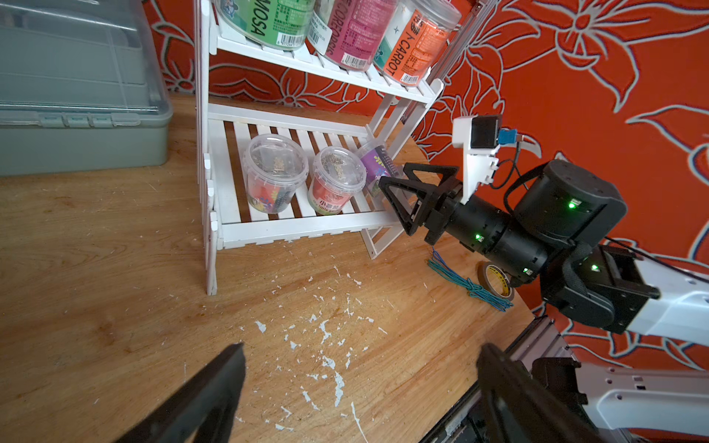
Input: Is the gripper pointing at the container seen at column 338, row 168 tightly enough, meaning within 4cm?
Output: Yes
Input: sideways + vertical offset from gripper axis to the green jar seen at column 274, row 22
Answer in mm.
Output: Left 73mm, up 130mm
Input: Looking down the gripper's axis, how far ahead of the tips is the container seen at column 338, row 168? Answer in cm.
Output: ~24.7cm
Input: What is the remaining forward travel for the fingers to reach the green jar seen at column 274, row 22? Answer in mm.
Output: ~199mm
